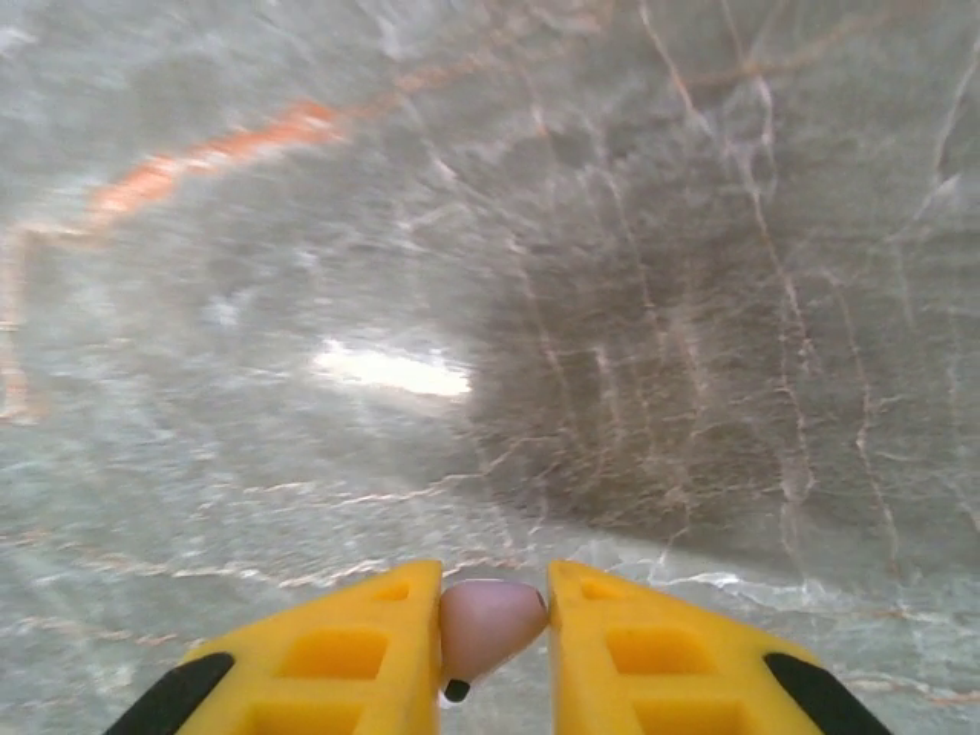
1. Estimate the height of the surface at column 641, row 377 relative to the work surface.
approx. 0.0cm
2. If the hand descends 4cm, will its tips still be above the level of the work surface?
no
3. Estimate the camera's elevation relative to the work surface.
approx. 8.7cm
